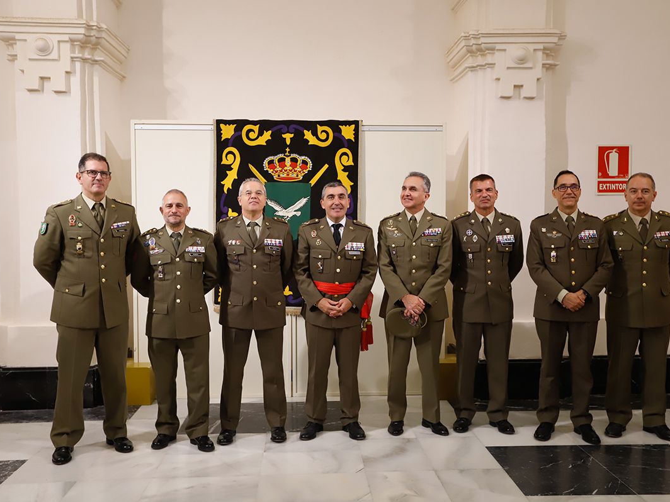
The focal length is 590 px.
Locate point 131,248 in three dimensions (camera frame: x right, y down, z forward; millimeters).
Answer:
(-1407, -15, 4115)

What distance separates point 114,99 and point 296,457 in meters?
3.68

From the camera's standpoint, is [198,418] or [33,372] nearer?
[198,418]

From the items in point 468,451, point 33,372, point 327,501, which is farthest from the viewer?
point 33,372

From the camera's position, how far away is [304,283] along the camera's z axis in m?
4.20

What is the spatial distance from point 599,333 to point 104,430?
423cm

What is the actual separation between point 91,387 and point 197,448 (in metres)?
1.47

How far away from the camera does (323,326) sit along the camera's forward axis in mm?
4167

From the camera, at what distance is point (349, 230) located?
425 cm

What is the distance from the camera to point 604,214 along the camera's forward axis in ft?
17.7

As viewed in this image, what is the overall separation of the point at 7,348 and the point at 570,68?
5495 mm

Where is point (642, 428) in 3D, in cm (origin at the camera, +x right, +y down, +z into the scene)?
(225, 130, 427)

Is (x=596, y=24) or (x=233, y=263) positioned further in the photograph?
(x=596, y=24)

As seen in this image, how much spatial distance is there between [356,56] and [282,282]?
2689mm

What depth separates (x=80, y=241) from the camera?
3.85m

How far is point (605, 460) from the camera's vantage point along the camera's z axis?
371 centimetres

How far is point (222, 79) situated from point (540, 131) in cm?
301

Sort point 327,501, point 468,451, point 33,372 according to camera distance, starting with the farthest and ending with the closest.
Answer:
1. point 33,372
2. point 468,451
3. point 327,501

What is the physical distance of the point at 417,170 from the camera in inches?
205

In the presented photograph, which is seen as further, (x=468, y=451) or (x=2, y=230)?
(x=2, y=230)

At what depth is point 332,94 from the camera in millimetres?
5768

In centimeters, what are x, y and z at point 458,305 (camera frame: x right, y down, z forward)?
(93, 41, 441)

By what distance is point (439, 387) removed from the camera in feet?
15.5
